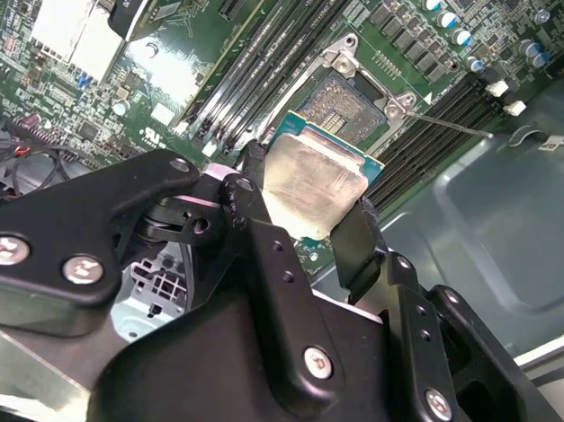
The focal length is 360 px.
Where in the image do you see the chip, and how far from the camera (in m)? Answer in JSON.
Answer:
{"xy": [315, 176], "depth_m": 0.142}

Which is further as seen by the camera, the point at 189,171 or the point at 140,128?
the point at 140,128

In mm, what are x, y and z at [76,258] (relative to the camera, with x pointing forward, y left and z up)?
(61, 35, -8)

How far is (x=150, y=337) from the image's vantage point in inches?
2.38

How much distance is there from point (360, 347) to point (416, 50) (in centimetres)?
20.0

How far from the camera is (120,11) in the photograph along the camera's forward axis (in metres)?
0.149

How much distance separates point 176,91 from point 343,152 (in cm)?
14.7

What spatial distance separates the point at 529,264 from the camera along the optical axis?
7.19 inches

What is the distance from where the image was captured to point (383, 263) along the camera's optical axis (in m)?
0.119

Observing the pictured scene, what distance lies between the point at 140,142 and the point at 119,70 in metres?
0.051

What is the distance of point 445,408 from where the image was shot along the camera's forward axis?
67 mm

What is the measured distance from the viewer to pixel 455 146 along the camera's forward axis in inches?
9.99

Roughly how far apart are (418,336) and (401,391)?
0.056ft

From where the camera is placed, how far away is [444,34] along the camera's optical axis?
213mm

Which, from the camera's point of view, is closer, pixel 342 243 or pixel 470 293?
pixel 342 243

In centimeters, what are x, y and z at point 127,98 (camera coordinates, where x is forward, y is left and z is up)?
(24.0, 10.5, 7.6)

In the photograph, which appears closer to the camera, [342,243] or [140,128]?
[342,243]

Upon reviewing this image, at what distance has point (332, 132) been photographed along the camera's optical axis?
250 mm
